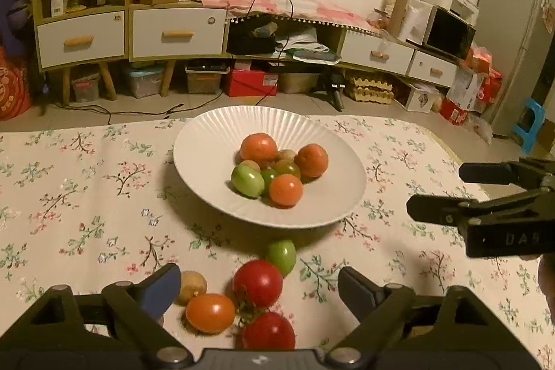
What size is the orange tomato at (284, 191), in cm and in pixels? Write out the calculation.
Real size: about 3.1 cm
Endpoints: (274, 202), (297, 178)
Size in the image = sqrt((297 - 274)^2 + (202 - 178)^2) = 33 px
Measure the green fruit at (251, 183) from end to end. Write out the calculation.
Real size: about 3.5 cm
Endpoints: (232, 171), (263, 191)
Size in the image = sqrt((263 - 232)^2 + (191 - 171)^2) = 37 px
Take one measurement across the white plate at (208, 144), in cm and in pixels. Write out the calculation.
Real size: about 20.2 cm
Endpoints: (175, 140), (363, 193)
Size in the image = sqrt((363 - 175)^2 + (193 - 140)^2) = 195 px
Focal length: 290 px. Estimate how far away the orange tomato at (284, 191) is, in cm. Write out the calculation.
Distance = focal length * real size / size in the image = 290 * 3.1 / 33 = 27.2 cm
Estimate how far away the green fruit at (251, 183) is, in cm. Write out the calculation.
Distance = focal length * real size / size in the image = 290 * 3.5 / 37 = 27.4 cm
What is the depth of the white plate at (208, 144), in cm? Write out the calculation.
Distance = focal length * real size / size in the image = 290 * 20.2 / 195 = 30.0 cm
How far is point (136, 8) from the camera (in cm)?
83.6
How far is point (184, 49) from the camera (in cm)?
101.7
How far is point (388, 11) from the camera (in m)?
1.25
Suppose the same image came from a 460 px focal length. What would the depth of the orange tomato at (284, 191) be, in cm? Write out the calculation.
Distance = focal length * real size / size in the image = 460 * 3.1 / 33 = 43.2 cm
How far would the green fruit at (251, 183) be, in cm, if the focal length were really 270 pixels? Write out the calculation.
Distance = focal length * real size / size in the image = 270 * 3.5 / 37 = 25.5 cm
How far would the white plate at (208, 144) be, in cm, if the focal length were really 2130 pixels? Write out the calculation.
Distance = focal length * real size / size in the image = 2130 * 20.2 / 195 = 220.6 cm
